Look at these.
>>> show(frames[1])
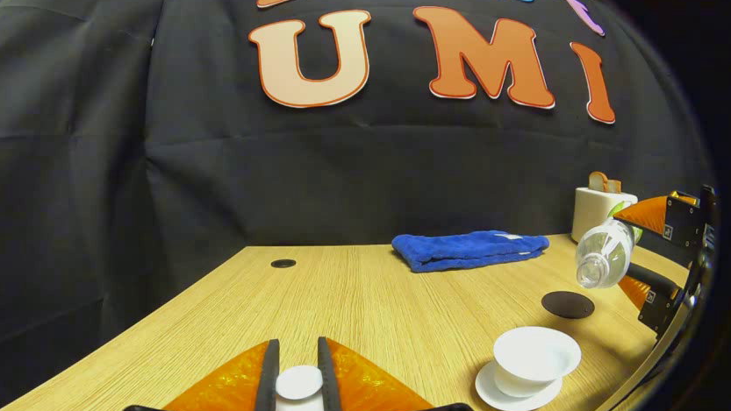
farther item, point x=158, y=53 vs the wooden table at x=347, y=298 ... point x=158, y=53
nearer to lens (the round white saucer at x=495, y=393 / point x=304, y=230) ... the round white saucer at x=495, y=393
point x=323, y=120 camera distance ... 662 mm
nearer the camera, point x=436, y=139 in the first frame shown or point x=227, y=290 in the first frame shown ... point x=227, y=290 in the first frame shown
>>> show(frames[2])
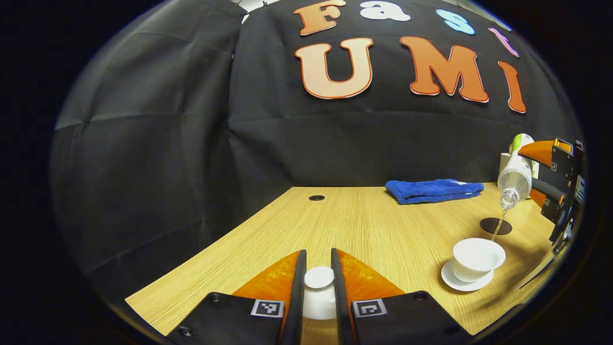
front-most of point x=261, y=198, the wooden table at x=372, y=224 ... the wooden table at x=372, y=224
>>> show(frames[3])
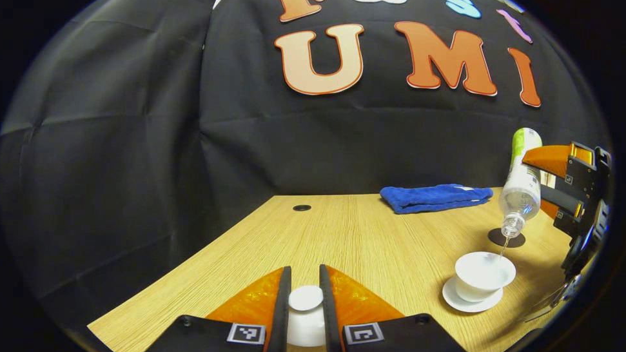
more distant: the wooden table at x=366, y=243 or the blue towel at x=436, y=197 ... the blue towel
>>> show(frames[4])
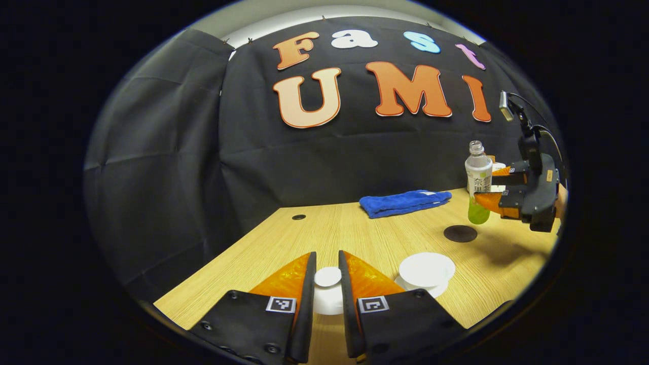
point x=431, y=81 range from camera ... 478 mm
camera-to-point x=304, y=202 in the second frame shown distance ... 605 mm
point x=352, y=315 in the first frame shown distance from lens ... 375 mm
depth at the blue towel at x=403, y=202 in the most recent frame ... 561 mm
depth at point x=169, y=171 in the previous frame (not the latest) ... 507 mm
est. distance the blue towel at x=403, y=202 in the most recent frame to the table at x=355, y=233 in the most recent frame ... 249 mm
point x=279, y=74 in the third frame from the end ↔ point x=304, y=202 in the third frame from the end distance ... 617 mm
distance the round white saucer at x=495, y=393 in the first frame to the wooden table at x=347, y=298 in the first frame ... 302 mm
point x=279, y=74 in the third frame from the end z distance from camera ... 672 mm
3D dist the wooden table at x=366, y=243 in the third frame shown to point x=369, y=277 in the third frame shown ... 121 mm
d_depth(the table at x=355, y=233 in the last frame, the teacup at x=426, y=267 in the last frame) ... 285 mm
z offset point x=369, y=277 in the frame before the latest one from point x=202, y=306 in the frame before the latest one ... 85 mm
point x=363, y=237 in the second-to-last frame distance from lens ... 419 mm
